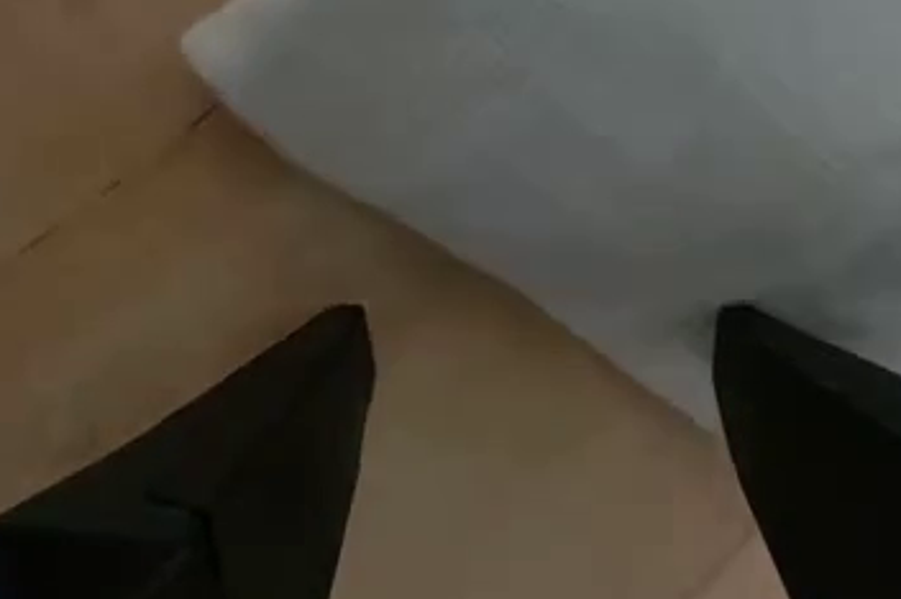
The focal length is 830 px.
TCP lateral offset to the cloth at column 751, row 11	2.2 centimeters right
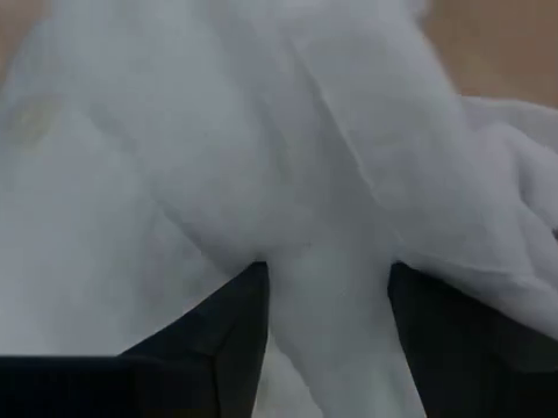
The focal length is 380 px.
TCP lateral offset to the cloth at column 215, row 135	3.5 centimeters left
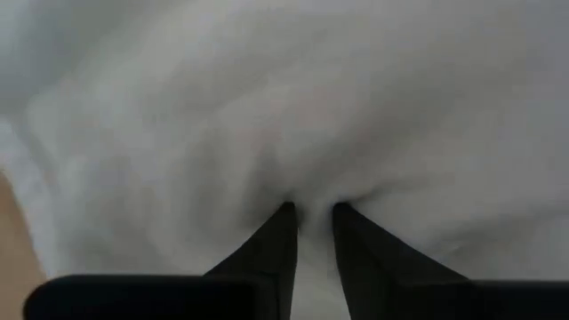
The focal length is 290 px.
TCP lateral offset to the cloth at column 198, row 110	4.9 centimeters left
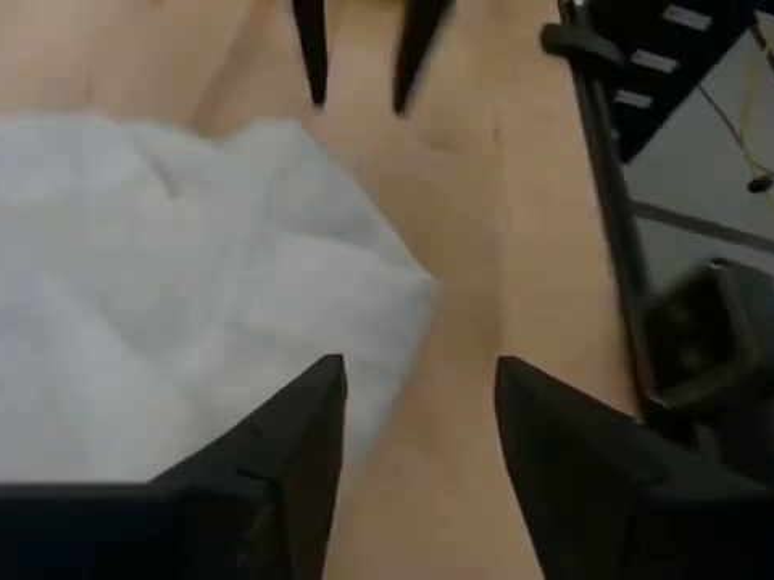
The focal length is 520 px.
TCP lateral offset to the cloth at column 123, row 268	9.8 centimeters left
